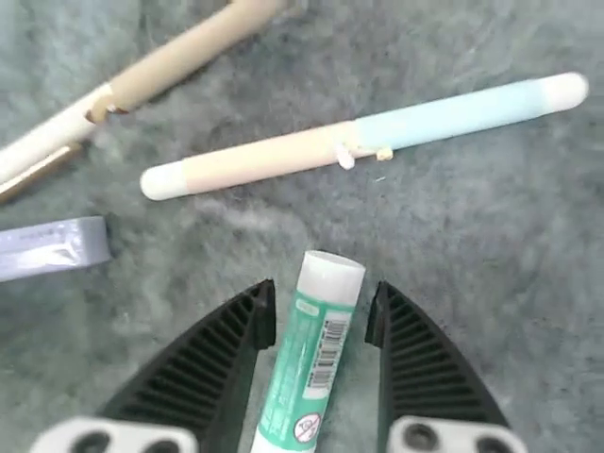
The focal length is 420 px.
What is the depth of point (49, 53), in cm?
14.7
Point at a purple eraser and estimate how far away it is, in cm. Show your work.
Position in the image: (47, 249)
Edge pixels: (47, 222), (56, 271)
Apparent size = sqrt((56 - 47)^2 + (271 - 222)^2) = 50 px
Real size ≈ 1.6 cm
Distance from the camera = focal length * real size / apparent size = 420 * 1.6 / 50 = 13.4 cm
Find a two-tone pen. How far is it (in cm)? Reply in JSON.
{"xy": [367, 131], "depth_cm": 13.5}
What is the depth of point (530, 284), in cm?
14.4
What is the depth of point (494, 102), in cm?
13.3
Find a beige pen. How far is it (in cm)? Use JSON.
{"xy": [160, 62], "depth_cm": 14.2}
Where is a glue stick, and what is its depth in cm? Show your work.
Position in the image: (317, 363)
Edge pixels: (279, 350), (338, 366)
Apparent size = sqrt((338 - 279)^2 + (366 - 350)^2) = 61 px
Real size ≈ 1.9 cm
Distance from the camera = focal length * real size / apparent size = 420 * 1.9 / 61 = 13.1 cm
